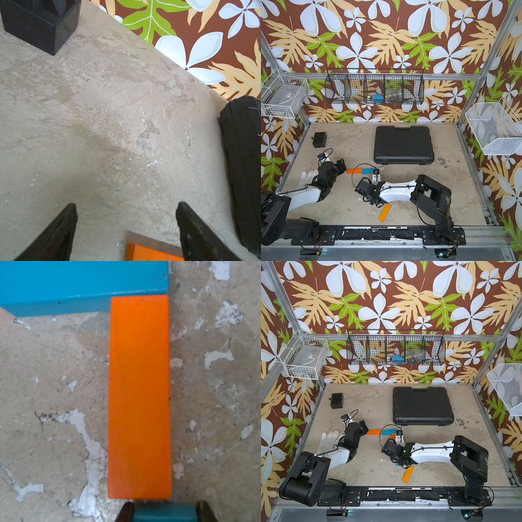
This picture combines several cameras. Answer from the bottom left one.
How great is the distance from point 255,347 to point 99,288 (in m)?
0.085

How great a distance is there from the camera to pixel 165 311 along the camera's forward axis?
0.094 m

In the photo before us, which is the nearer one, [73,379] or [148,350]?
[148,350]

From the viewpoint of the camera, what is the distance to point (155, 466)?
3.38 inches

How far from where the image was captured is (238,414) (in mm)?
93

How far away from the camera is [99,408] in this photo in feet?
0.365

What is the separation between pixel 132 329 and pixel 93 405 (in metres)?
0.044

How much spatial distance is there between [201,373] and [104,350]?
0.181ft

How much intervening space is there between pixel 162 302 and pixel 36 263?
6.9 centimetres

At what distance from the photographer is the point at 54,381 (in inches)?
4.70

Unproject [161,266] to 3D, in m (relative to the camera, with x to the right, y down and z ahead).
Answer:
(0.016, -0.057, 0.098)

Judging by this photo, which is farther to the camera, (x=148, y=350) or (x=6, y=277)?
(x=6, y=277)

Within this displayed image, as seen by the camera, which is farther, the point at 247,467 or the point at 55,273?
the point at 55,273

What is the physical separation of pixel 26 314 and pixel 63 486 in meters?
0.092

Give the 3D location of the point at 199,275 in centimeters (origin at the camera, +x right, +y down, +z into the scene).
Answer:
(3.9, -6.1, 10.9)

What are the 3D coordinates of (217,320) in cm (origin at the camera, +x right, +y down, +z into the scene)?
(4.8, -3.6, 10.3)

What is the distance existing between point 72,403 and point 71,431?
0.045ft

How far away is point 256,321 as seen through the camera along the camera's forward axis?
98 mm

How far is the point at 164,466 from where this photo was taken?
0.085 metres

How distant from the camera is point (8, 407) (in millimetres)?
123

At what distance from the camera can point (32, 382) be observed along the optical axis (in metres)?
0.122
